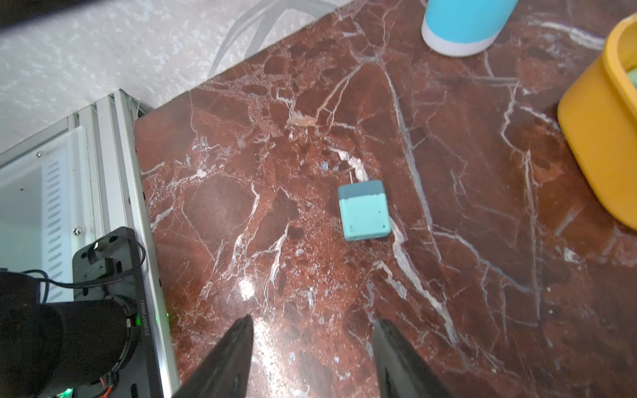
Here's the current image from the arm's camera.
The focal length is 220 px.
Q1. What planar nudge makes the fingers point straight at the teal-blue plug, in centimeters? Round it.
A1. right: 4, up: 0

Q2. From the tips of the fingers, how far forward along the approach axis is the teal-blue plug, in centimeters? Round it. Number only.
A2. 12

